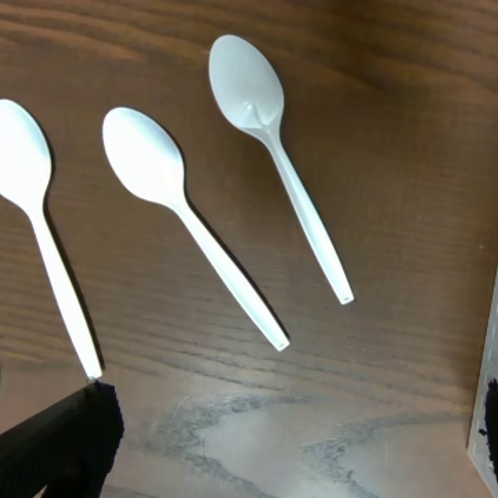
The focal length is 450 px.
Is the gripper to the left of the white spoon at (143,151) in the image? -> nope
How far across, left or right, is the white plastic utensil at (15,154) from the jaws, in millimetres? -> left by 161 mm
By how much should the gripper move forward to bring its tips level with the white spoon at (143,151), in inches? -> 7.2 in
